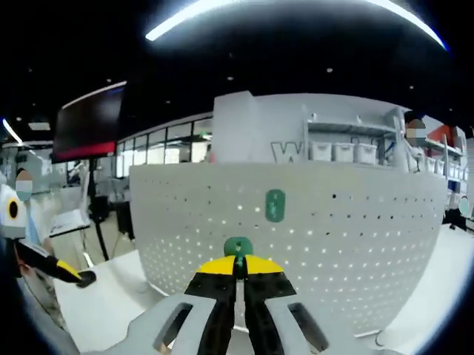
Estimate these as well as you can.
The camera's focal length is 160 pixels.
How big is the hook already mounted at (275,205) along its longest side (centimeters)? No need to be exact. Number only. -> 5
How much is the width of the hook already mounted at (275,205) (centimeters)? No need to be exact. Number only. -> 3
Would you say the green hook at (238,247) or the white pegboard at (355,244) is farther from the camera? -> white pegboard
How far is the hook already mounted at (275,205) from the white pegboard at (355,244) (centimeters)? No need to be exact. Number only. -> 14
